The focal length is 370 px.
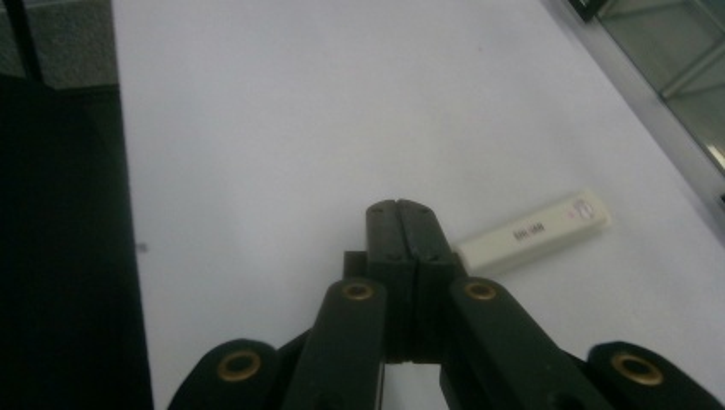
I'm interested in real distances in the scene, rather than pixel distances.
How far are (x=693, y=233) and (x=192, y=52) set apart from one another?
197 millimetres

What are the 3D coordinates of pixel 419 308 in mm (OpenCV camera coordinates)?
(12, 21, 75)

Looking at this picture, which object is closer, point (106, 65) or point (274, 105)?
point (274, 105)

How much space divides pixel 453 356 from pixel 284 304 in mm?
56

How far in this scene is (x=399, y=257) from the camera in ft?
0.251

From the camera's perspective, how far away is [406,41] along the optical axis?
0.513ft

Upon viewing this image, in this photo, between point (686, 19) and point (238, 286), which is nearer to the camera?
point (238, 286)

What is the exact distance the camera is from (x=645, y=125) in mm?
150

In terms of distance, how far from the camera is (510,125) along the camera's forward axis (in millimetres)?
143

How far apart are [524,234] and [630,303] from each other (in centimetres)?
3.9

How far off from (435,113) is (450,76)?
0.021m

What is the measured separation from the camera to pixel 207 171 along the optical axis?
0.405 ft

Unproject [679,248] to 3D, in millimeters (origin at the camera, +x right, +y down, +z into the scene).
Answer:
(111, 15, 129)

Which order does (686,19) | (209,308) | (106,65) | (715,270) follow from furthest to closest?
(106,65) → (686,19) → (715,270) → (209,308)

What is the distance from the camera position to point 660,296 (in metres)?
0.121

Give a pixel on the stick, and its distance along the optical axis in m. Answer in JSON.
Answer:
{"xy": [536, 231], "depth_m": 0.124}

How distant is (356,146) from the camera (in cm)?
13.3

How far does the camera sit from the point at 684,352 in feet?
0.374
